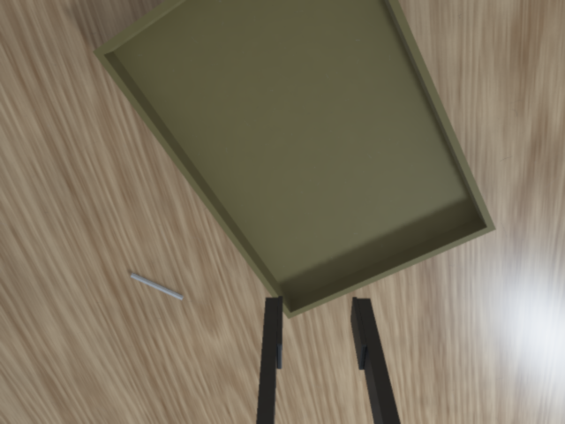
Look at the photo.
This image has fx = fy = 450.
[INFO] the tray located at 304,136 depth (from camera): 29.9cm
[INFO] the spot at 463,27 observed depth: 26.7cm
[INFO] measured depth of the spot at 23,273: 36.3cm
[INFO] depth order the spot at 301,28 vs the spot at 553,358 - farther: the spot at 553,358
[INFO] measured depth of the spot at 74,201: 33.1cm
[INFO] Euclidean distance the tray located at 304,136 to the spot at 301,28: 6.7cm
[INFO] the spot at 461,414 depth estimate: 42.0cm
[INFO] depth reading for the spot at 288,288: 35.6cm
